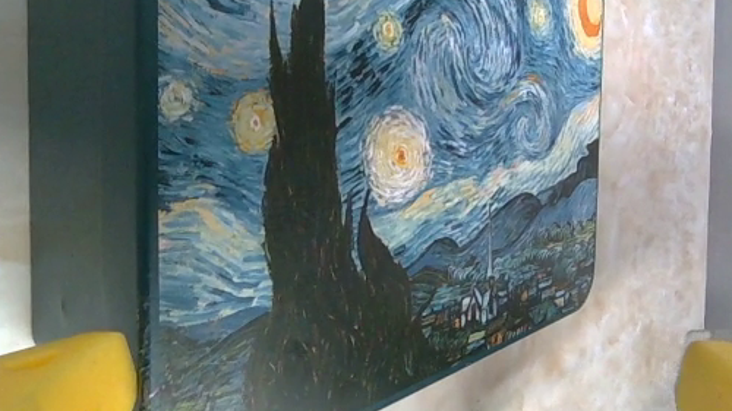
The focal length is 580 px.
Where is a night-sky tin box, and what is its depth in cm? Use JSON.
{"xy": [384, 136], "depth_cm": 13.5}
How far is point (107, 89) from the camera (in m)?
0.10
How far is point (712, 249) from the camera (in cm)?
66.8
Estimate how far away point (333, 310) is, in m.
0.13
